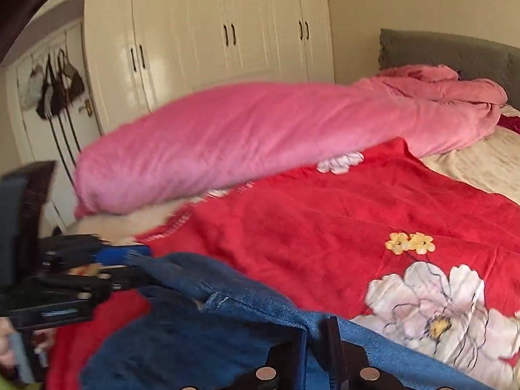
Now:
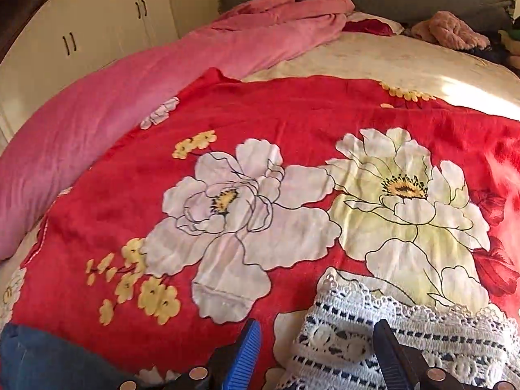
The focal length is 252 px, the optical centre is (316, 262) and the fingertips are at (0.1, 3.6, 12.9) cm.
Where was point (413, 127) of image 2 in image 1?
out of view
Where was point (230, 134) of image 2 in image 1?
[443, 247]
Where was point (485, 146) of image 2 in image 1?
out of view
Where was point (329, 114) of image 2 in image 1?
out of view
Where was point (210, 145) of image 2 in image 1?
[427, 254]
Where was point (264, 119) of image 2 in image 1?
[472, 243]
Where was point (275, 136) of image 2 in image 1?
[484, 272]
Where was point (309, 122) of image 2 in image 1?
[510, 266]
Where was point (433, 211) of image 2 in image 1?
out of view
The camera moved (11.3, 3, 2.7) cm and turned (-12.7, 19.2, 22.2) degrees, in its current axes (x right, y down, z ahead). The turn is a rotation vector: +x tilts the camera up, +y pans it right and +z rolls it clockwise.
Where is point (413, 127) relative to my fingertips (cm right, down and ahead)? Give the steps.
Match in image 1: out of view, so can't triangulate
Estimated depth ~ 21.7 cm
Right of the camera ~ 9.9 cm
Down from the camera ~ -13.8 cm
Offset = (right, down, depth) - fingertips = (9.9, -13.8, 21.7) - (0.1, 3.6, 12.9) = (9.8, -17.4, 8.8) cm
Would closing now pinch that exact spot? no
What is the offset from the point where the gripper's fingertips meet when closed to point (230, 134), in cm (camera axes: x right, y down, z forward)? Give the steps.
Match in image 1: (443, 247)
Lens distortion: too large to triangulate
Estimated depth ~ 21.7 cm
Right of the camera ~ -8.6 cm
Down from the camera ~ -12.8 cm
Offset = (right, down, depth) - fingertips = (-8.6, -12.8, 21.7) - (0.1, 3.6, 12.9) = (-8.7, -16.4, 8.8) cm
Would closing now pinch that exact spot? no
